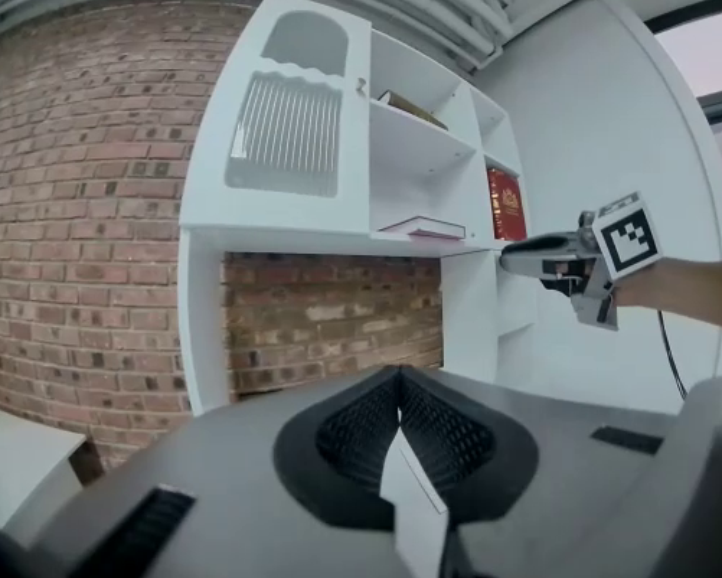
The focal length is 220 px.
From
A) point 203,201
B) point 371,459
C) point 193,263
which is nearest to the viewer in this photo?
point 371,459

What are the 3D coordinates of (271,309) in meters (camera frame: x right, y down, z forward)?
(-0.255, 0.060, 0.615)

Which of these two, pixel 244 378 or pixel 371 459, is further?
pixel 244 378

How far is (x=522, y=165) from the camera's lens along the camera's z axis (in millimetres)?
872

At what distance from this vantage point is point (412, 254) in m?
0.682

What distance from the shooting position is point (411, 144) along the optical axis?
1.777 feet

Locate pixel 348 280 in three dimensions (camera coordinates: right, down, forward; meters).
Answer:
(-0.042, -0.027, 0.703)

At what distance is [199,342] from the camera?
0.328 metres

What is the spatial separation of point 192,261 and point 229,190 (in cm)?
12.1

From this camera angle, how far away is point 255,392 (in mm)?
598

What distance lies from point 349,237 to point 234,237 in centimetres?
20.6

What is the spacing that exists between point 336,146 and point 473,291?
56.0cm

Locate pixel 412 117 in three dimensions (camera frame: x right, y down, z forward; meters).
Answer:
(0.118, -0.423, 0.428)

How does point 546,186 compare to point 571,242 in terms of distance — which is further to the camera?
point 546,186

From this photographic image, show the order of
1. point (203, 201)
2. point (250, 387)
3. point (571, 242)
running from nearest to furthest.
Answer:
point (571, 242) < point (203, 201) < point (250, 387)

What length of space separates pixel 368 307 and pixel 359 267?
138 millimetres

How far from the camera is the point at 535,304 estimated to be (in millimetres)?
659

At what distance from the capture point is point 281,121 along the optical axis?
307 millimetres

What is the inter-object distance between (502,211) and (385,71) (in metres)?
0.635

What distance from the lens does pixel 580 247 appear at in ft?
0.575

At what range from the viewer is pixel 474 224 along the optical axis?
0.587 meters

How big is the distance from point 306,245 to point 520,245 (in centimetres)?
41.3

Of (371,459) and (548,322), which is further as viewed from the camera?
(548,322)
